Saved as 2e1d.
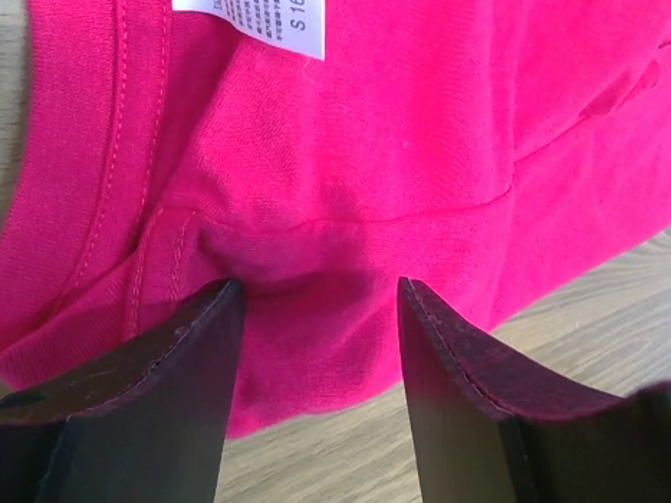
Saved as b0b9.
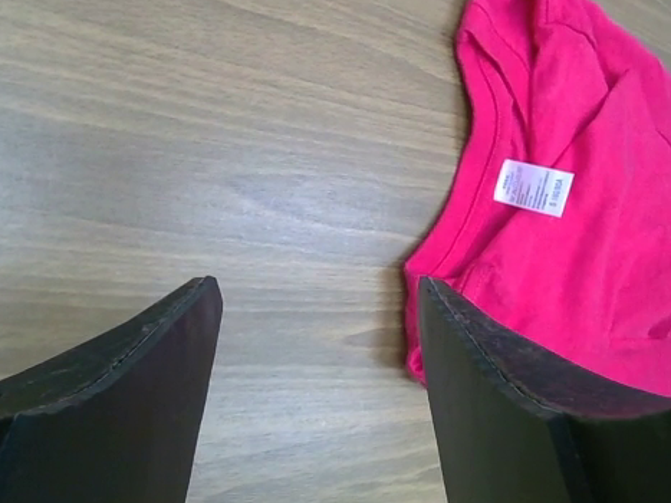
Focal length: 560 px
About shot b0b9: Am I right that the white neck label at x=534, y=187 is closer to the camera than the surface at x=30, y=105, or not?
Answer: No
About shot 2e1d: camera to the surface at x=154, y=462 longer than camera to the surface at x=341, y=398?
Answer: No
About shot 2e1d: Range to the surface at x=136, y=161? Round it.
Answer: Roughly 12 centimetres
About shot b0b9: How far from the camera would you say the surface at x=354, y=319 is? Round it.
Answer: Roughly 28 centimetres
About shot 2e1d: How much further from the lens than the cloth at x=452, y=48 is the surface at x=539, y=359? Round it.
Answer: Roughly 11 centimetres
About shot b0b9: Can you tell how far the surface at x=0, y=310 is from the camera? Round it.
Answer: Roughly 20 centimetres
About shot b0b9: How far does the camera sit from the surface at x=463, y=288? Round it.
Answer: Roughly 29 centimetres
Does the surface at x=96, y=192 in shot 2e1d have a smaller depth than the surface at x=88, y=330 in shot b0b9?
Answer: Yes
